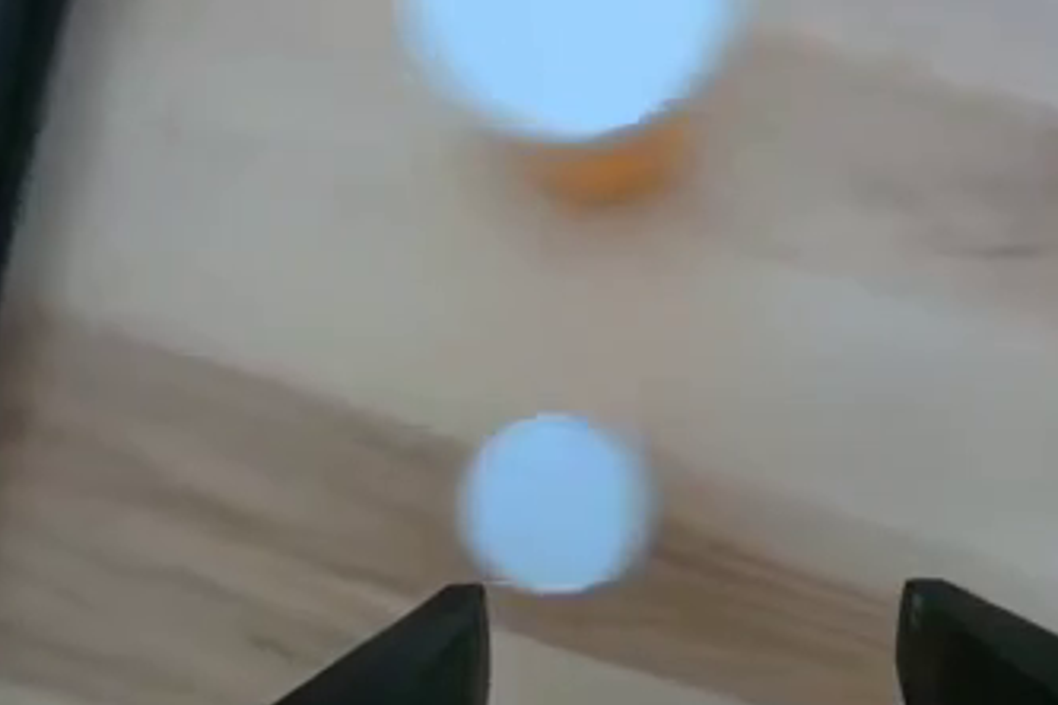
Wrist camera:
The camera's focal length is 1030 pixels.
how wide would u say the small white cap at column 557, row 484 is
Reply in plain English. Approximately 28 millimeters.
I want to know how far the small white cap at column 557, row 484 is from the camera. Reply in plain English. The depth is 148 millimeters.
